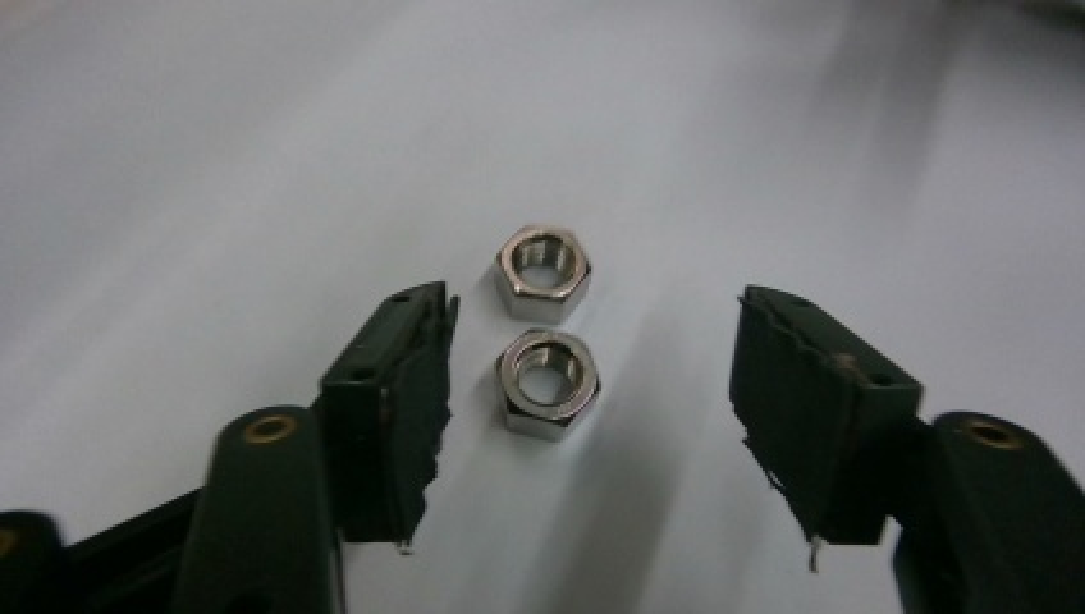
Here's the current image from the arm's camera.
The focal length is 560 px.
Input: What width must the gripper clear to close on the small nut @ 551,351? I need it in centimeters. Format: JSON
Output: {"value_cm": 2.1}
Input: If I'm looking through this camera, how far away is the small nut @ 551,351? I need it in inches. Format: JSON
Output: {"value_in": 4.9}
